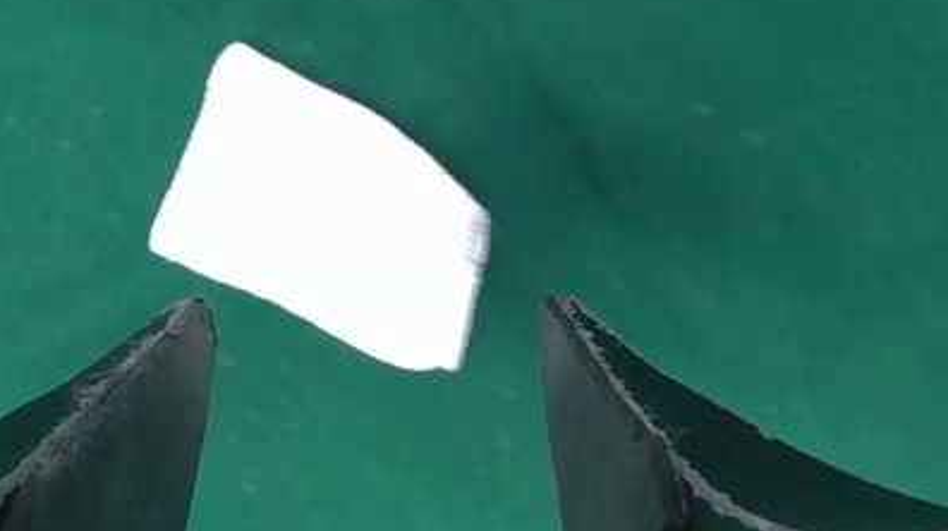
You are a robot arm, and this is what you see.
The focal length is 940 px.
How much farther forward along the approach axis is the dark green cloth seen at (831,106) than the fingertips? Approx. 2.6cm
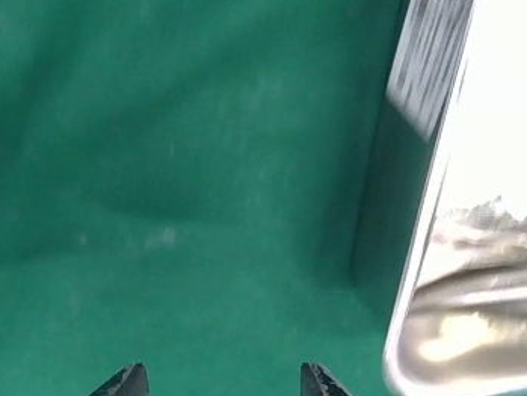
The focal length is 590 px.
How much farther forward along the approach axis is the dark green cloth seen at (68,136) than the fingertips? Approx. 5.3cm
